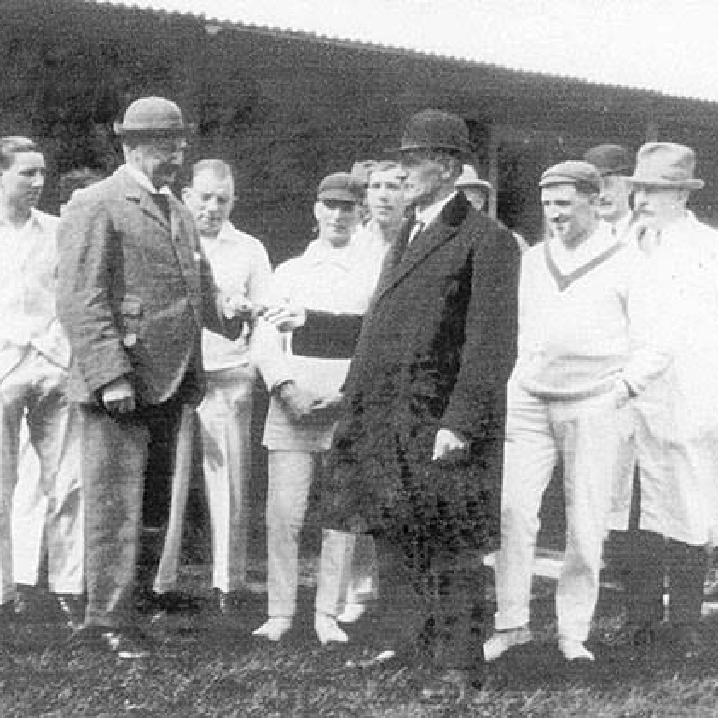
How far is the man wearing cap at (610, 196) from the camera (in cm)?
526.6
